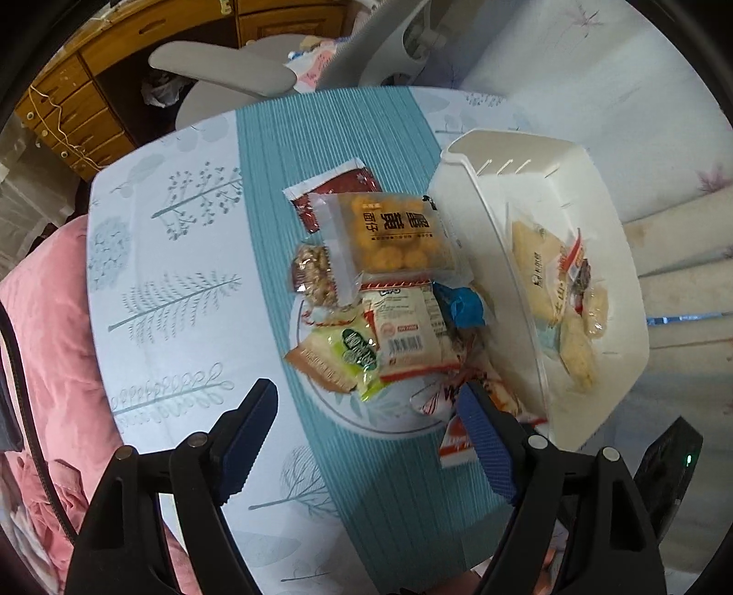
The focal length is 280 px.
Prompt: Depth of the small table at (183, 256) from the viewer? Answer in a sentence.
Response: By my estimate, the small table at (183, 256) is 0.230m from the camera.

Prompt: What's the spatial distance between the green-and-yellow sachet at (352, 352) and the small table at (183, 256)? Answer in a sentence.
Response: A straight line from the green-and-yellow sachet at (352, 352) to the small table at (183, 256) would be 0.189m long.

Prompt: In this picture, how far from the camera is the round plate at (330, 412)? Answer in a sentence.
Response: The camera sees the round plate at (330, 412) at a depth of 0.243m.

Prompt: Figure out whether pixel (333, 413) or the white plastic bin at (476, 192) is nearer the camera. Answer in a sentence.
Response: Comparing the white plastic bin at (476, 192) and pixel (333, 413), the smaller distance from the camera belongs to the white plastic bin at (476, 192).

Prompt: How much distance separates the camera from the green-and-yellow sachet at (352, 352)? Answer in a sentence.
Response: By my estimate, the green-and-yellow sachet at (352, 352) is 0.222m from the camera.

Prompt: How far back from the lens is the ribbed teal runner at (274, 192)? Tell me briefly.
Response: The ribbed teal runner at (274, 192) sits 0.254m from the camera.

